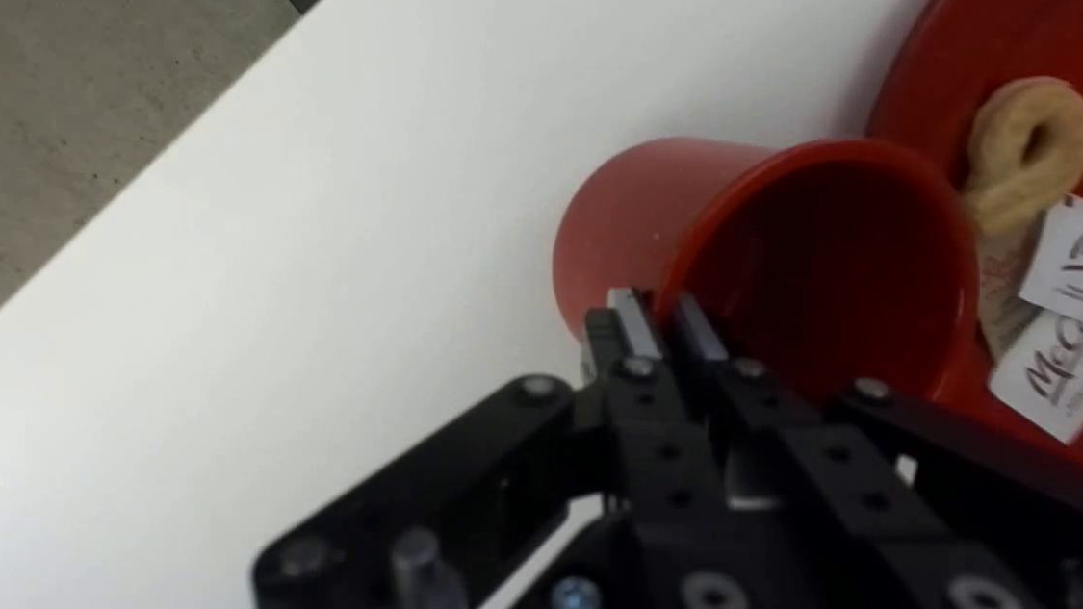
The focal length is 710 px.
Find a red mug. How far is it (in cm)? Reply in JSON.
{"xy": [811, 235], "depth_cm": 21.7}
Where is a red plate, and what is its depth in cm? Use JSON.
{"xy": [1029, 13], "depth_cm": 22.8}
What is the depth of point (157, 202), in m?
0.261
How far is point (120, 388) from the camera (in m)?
0.284
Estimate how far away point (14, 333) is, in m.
0.278
